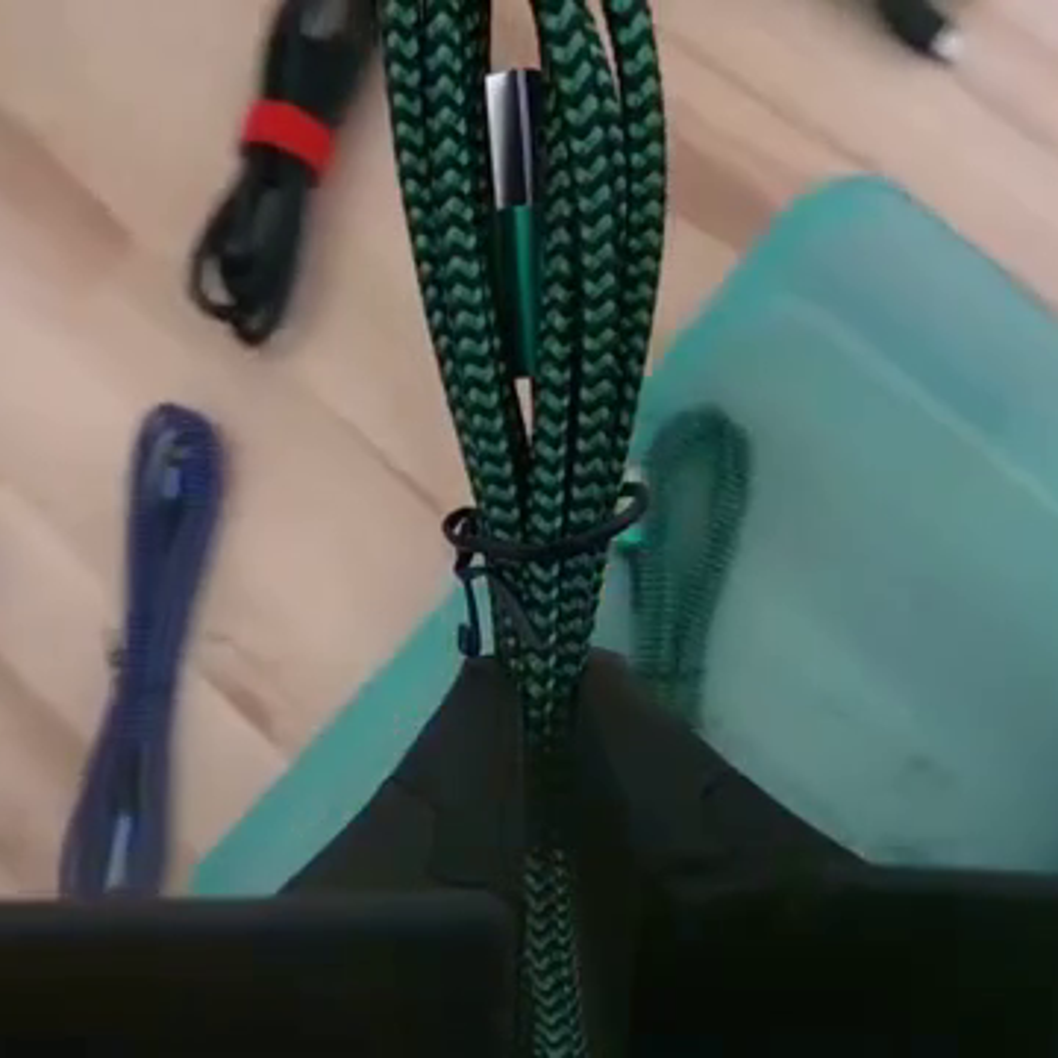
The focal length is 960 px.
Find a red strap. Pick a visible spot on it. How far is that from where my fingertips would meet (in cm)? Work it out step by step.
Where the fingertips would meet: at (526, 697), depth ≈ 10.9 cm
Red strap: at (280, 127), depth ≈ 29.0 cm
Ahead = object depth − fingertip depth = 29.0 − 10.9 = 18.1 cm
Right of the fingertips ≈ -5.7 cm
Down from the fingertips ≈ -14.3 cm
Straight-line distance = √(ahead² + right² + down²) = √(18.1² + (-5.7)² + (-14.3)²) = 23.8 cm
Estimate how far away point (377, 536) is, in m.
0.30
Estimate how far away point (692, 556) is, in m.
0.28
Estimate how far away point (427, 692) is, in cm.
29.4
